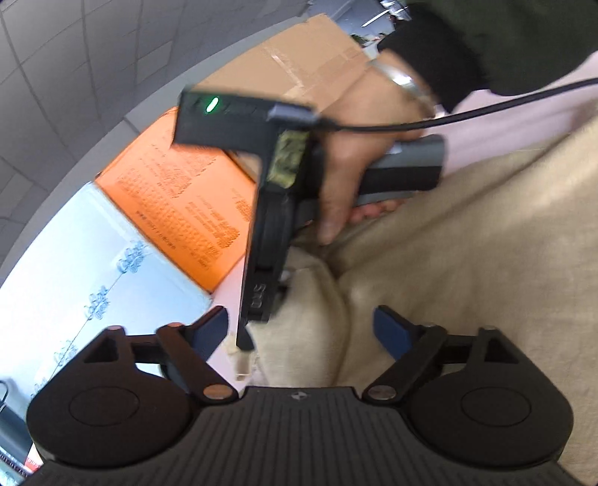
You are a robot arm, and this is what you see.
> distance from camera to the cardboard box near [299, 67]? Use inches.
18.3 inches
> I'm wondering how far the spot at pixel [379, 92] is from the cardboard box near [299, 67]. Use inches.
16.2 inches
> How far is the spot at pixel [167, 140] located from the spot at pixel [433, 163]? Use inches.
16.5 inches
